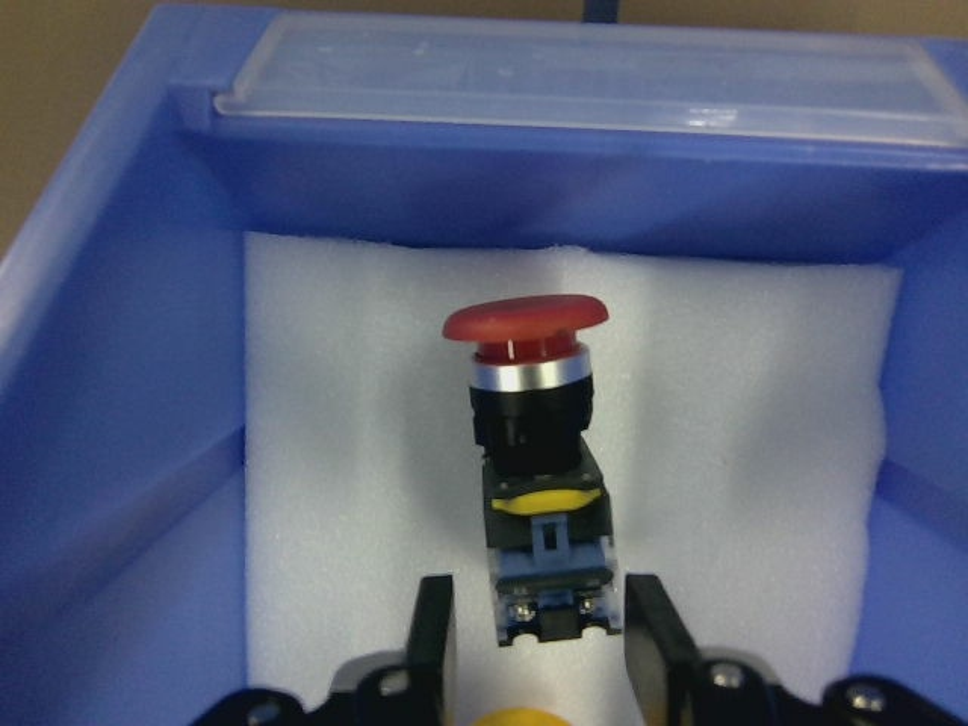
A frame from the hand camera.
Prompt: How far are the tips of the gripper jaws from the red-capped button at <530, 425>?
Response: 1.8 inches, roughly.

